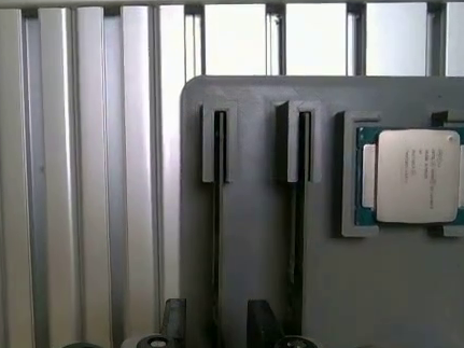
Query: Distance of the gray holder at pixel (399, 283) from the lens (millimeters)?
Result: About 205 mm.
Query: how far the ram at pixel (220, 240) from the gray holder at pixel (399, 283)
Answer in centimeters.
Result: ~9.1 cm
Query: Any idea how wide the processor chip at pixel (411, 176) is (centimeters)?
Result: Looks like 3.8 cm.
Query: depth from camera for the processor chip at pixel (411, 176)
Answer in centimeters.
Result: Around 18.9 cm.
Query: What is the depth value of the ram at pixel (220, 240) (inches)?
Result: Roughly 8.0 in.
